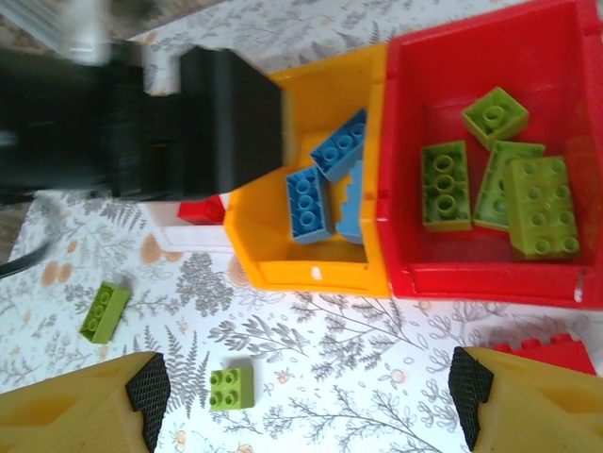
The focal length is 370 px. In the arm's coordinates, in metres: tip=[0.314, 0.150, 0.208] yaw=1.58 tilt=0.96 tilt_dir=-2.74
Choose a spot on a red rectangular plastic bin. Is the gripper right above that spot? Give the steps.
Red rectangular plastic bin: pixel (444, 85)
Spot straight below the gripper: (444, 378)
Offset right in the picture ≈ 0.042 m
Offset up in the picture ≈ 0.211 m
Picture right, in the arm's axes = (cos(yaw), sin(yaw)) = (cos(1.58), sin(1.58)) = (-0.009, 1.000)
Picture up, in the arm's axes = (-sin(yaw), cos(yaw)) = (-1.000, -0.009)
Move = offset right · picture right + offset up · picture up = 0.042 · (-0.009, 1.000) + 0.211 · (-1.000, -0.009) = (-0.211, 0.040) m
New position = tip + move = (0.314, 0.150) + (-0.211, 0.040) = (0.103, 0.190) m
Distance to move = √((-0.211)² + 0.040²) = 0.215 m
Lined up (within 0.02 m)? 0.215 ≥ 0.02, so no
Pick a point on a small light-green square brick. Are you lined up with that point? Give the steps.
Small light-green square brick: pixel (231, 386)
Spot straight below the gripper: (444, 378)
Offset right in the picture ≈ -0.167 m
Offset up in the picture ≈ 0.000 m
Picture right, in the arm's axes = (cos(yaw), sin(yaw)) = (cos(1.58), sin(1.58)) = (-0.009, 1.000)
Picture up, in the arm's axes = (-sin(yaw), cos(yaw)) = (-1.000, -0.009)
Move = offset right · picture right + offset up · picture up = -0.167 · (-0.009, 1.000) + 0.000 · (-1.000, -0.009) = (0.002, -0.167) m
New position = tip + move = (0.314, 0.150) + (0.002, -0.167) = (0.316, -0.017) m
Distance to move = √(0.002² + (-0.167)²) = 0.167 m
Lined up (within 0.02 m)? 0.167 ≥ 0.02, so no
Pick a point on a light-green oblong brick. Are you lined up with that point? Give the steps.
Light-green oblong brick: pixel (104, 312)
Spot straight below the gripper: (444, 378)
Offset right in the picture ≈ -0.347 m
Offset up in the picture ≈ 0.078 m
Picture right, in the arm's axes = (cos(yaw), sin(yaw)) = (cos(1.58), sin(1.58)) = (-0.009, 1.000)
Picture up, in the arm's axes = (-sin(yaw), cos(yaw)) = (-1.000, -0.009)
Move = offset right · picture right + offset up · picture up = -0.347 · (-0.009, 1.000) + 0.078 · (-1.000, -0.009) = (-0.075, -0.348) m
New position = tip + move = (0.314, 0.150) + (-0.075, -0.348) = (0.239, -0.198) m
Distance to move = √((-0.075)² + (-0.348)²) = 0.356 m
Lined up (within 0.02 m)? 0.356 ≥ 0.02, so no
